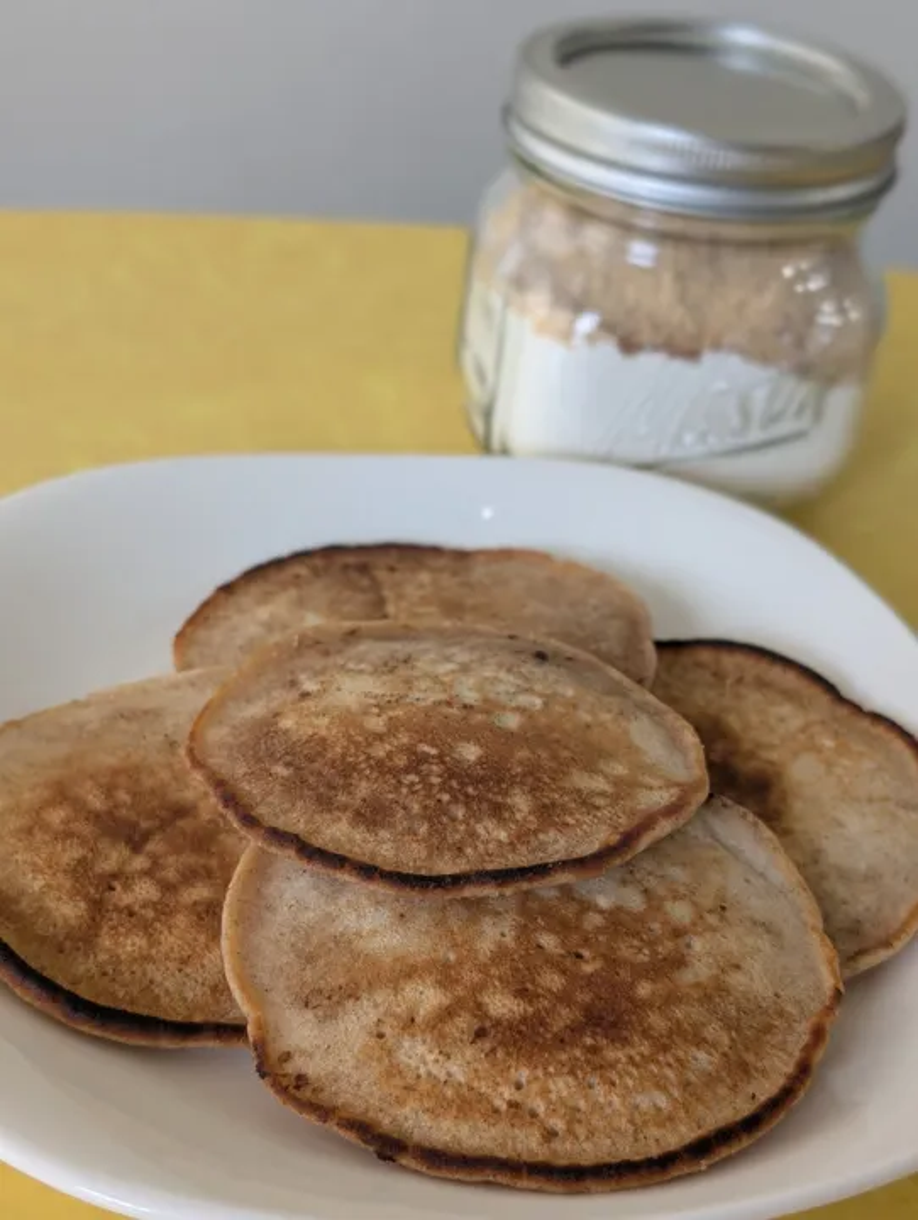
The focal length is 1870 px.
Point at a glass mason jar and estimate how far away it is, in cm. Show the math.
Location: (671, 287)
Opposite edges: (512, 104), (834, 473)
Size in the image = √((834 − 512)² + (473 − 104)²) = 490 px
Real size ≈ 11.2 cm
Depth = focal length × real size / size in the image = 1870 × 11.2 / 490 = 42.7 cm
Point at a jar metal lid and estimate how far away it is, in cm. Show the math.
Location: (705, 119)
Opposite edges: (512, 95), (898, 139)
Size in the image = √((898 − 512)² + (139 − 95)²) = 388 px
Real size ≈ 8.6 cm
Depth = focal length × real size / size in the image = 1870 × 8.6 / 388 = 41.4 cm
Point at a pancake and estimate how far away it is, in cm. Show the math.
Location: (544, 1009)
Opposite edges: (249, 1019), (834, 1003)
Size in the image = √((834 − 249)² + (1019 − 1003)²) = 585 px
Real size ≈ 10.2 cm
Depth = focal length × real size / size in the image = 1870 × 10.2 / 585 = 32.6 cm
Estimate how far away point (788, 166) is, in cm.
40.1
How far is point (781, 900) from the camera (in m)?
0.349
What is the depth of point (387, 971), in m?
0.327
